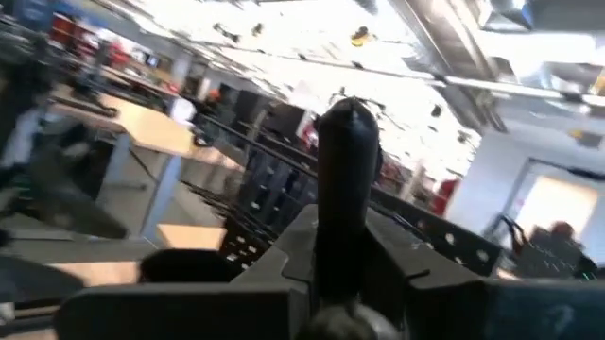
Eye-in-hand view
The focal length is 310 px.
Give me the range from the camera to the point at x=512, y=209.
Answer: approximately 151.6 in
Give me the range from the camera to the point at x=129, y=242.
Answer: approximately 83.5 in
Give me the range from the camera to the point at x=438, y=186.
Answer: approximately 170.6 in
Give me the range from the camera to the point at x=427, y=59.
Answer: approximately 157.5 in
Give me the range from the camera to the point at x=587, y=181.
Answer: approximately 139.1 in
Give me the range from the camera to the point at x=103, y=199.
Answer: approximately 99.3 in
